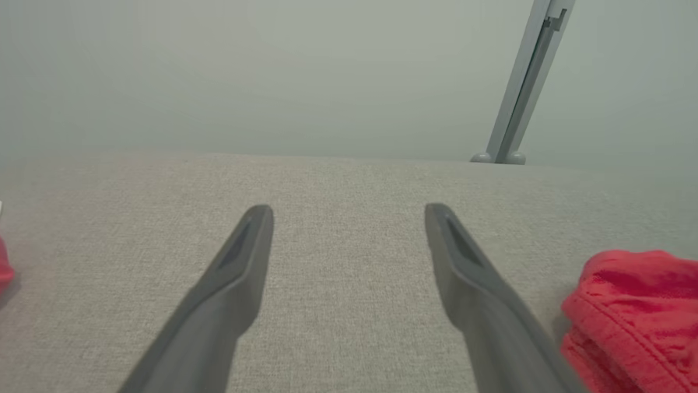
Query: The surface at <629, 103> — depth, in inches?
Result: about 28.1 in
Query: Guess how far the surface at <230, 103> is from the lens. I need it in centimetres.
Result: about 63.5 cm
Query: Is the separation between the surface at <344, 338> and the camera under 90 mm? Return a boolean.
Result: false
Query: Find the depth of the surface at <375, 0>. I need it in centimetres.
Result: about 56.9 cm
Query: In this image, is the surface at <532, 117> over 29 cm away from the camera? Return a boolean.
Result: true
